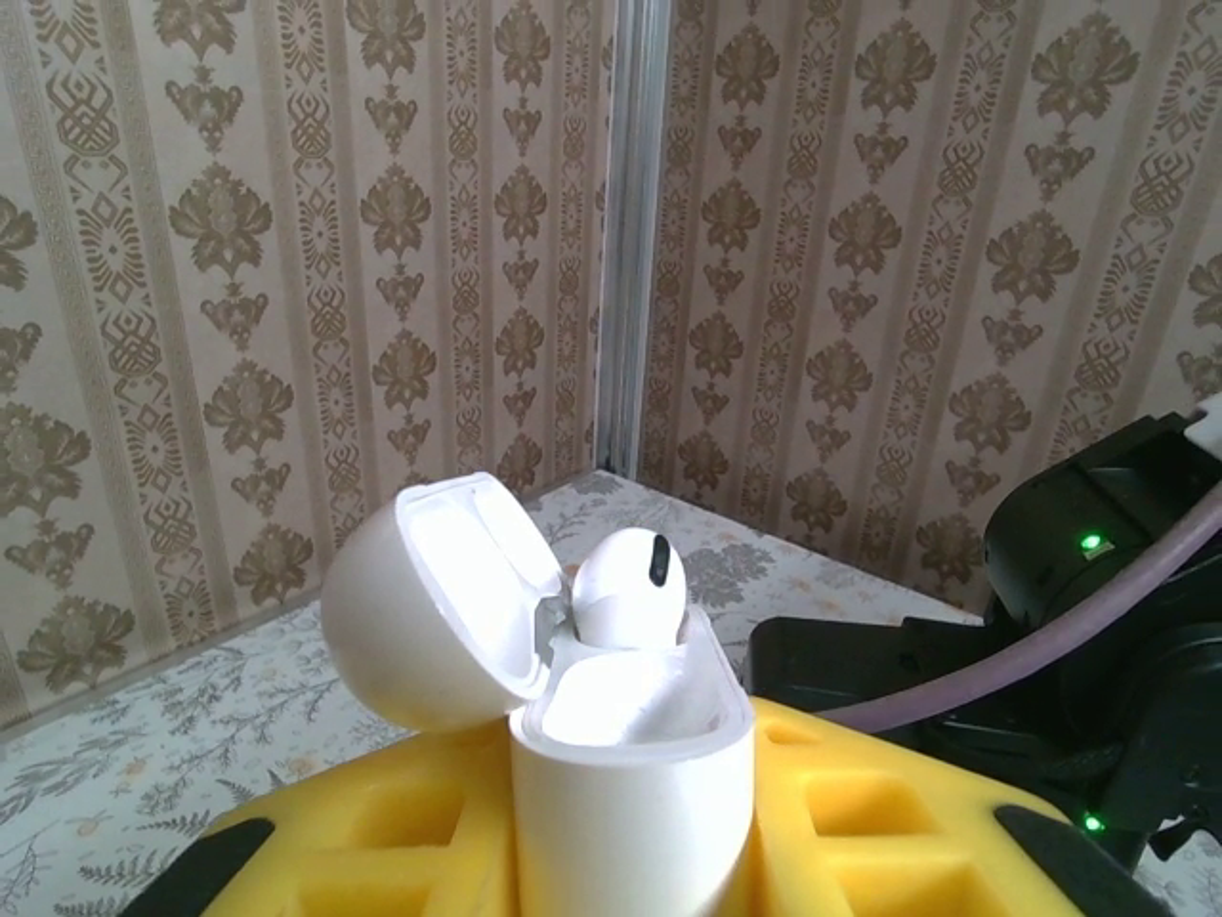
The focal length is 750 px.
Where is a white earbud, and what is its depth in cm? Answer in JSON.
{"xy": [631, 587], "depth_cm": 9.1}
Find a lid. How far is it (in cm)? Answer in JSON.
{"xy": [434, 587], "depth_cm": 5.5}
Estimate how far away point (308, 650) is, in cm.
54.7
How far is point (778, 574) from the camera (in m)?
0.682
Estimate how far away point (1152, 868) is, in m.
0.417
